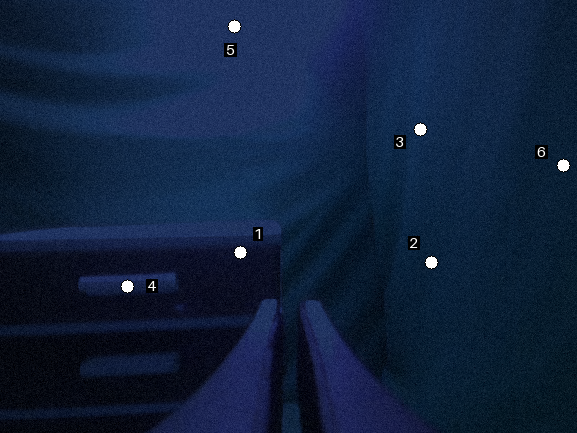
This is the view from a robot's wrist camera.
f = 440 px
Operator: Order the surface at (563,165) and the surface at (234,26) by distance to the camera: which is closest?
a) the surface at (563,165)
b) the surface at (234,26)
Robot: a
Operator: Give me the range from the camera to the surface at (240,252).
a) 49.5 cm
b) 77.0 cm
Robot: a
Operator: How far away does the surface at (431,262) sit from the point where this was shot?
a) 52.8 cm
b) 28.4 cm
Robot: a
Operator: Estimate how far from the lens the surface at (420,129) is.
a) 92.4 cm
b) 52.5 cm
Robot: b
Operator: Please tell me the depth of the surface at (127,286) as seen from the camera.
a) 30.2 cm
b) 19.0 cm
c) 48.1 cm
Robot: c
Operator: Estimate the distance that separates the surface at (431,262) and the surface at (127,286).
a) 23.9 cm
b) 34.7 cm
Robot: b
